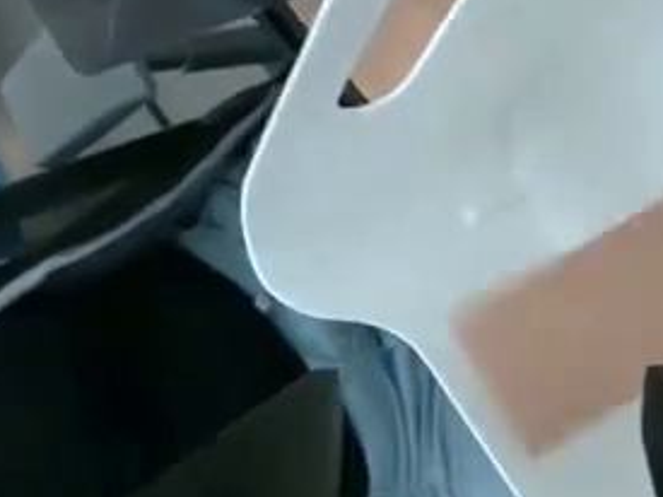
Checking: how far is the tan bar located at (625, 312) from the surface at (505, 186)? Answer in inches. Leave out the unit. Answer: 2.0
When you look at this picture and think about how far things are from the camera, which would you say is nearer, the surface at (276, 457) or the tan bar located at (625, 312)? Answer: surface at (276, 457)
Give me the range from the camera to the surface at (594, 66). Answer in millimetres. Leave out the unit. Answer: 178
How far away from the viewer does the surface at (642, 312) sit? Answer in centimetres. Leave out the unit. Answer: 16.9
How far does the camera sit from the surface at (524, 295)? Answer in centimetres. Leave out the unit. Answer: 17.7
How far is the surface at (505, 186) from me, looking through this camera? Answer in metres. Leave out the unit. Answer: 0.205
